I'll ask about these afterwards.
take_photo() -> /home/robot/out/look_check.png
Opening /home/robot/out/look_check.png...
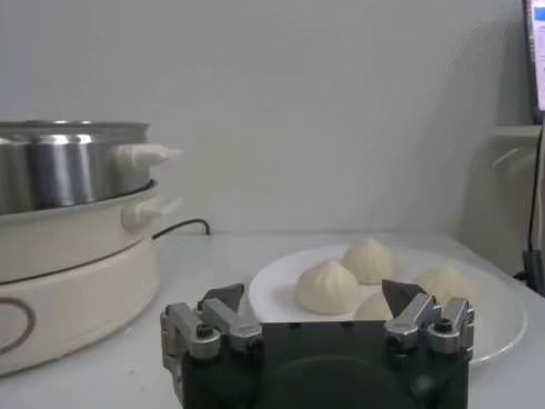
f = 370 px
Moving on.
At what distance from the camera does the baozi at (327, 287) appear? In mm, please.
426 millimeters
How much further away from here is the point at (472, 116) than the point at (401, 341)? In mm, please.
589 millimeters
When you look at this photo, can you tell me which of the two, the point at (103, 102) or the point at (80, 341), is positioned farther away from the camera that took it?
the point at (103, 102)
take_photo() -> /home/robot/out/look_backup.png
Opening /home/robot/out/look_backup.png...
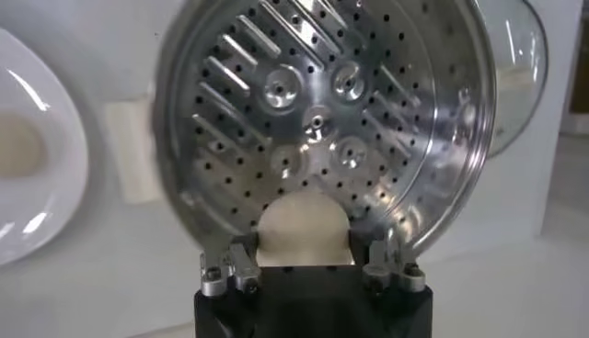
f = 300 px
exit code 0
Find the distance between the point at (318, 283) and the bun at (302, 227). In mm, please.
78 millimeters
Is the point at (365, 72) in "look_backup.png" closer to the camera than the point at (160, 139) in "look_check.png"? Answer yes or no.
yes
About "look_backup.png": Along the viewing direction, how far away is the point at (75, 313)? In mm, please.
453 millimeters
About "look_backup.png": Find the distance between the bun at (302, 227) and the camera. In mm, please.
233 millimeters
